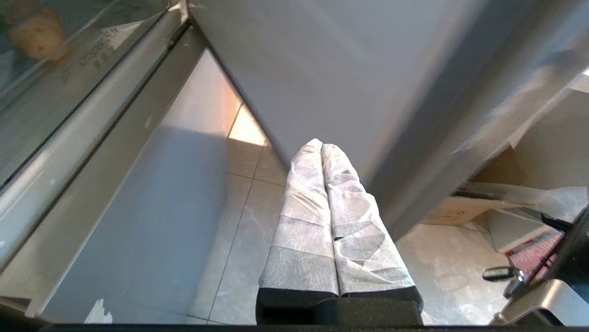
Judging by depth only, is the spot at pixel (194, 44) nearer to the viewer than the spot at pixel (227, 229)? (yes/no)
Yes
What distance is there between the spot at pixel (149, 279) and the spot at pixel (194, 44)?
48.3 cm
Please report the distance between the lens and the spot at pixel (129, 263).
47.4 cm
